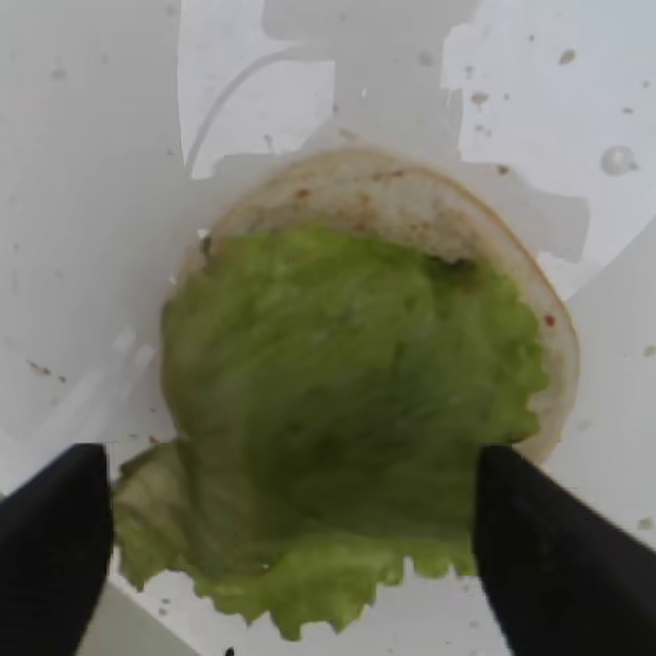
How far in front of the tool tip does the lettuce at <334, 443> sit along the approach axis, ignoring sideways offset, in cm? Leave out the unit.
0.7

